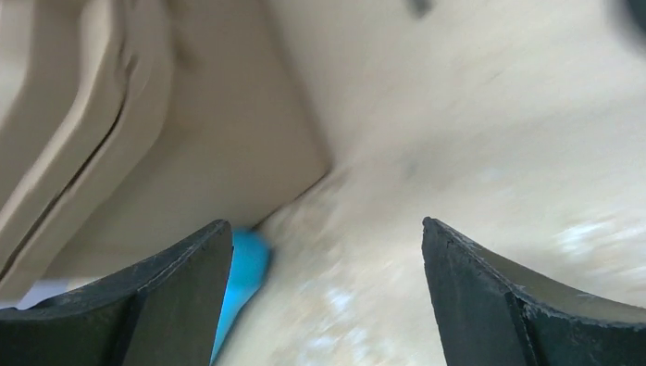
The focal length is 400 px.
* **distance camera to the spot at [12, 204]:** 207mm
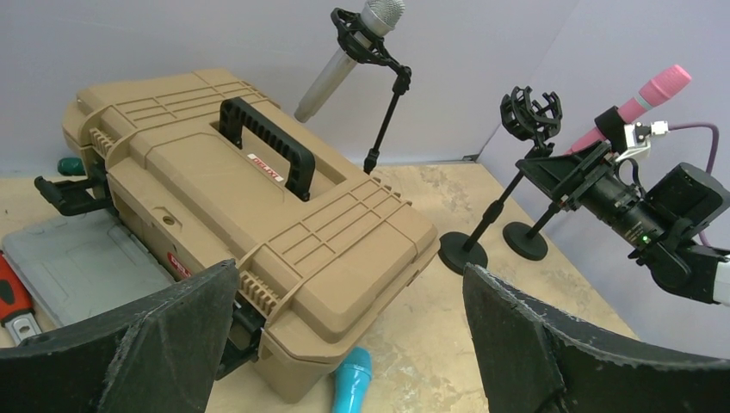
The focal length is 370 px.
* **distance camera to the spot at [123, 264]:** 465mm
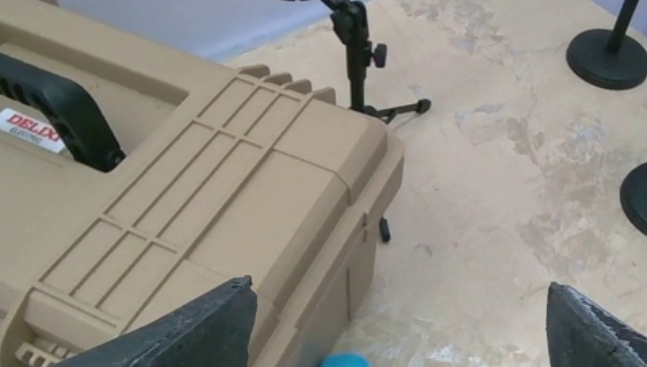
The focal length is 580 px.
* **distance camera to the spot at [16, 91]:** 351mm
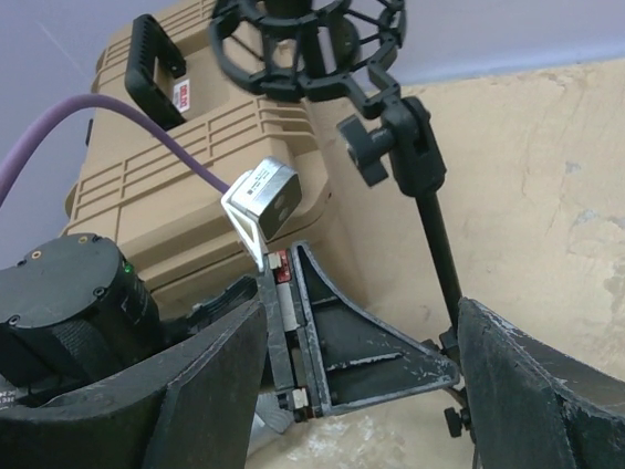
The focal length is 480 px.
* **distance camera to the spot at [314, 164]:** 391mm
